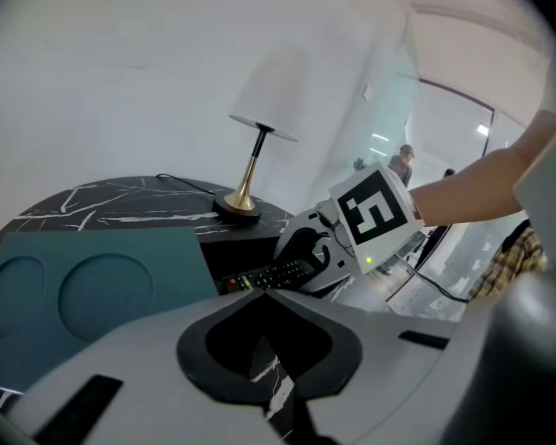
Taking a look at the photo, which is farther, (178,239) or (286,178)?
(286,178)

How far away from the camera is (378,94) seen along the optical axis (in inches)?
29.18

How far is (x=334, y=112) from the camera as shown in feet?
2.096

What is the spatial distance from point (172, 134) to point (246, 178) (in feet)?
0.862

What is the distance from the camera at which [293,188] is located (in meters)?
0.785

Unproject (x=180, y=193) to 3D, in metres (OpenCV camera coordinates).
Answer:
(-0.256, -0.075, 0.345)

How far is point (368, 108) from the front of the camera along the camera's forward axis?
0.773 meters

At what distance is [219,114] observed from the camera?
37.3 centimetres

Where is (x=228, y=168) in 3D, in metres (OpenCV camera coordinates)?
(-0.176, -0.194, 0.501)

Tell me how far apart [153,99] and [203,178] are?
28.5 centimetres

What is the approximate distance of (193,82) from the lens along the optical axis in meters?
0.275

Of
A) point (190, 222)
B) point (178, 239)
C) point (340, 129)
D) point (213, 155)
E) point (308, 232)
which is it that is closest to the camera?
point (178, 239)

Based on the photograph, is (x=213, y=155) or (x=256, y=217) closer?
(x=256, y=217)

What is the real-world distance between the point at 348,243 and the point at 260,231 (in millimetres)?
221

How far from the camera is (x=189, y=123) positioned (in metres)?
0.338

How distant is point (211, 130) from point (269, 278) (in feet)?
1.472

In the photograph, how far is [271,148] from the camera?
566mm

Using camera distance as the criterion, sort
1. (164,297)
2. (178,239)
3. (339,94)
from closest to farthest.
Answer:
(164,297) → (178,239) → (339,94)

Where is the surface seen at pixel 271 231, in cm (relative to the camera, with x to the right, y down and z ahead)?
(-1.6, 2.3, 37.5)

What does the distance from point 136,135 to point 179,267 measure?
1.375 feet

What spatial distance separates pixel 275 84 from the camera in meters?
0.225

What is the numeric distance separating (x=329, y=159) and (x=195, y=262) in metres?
0.892
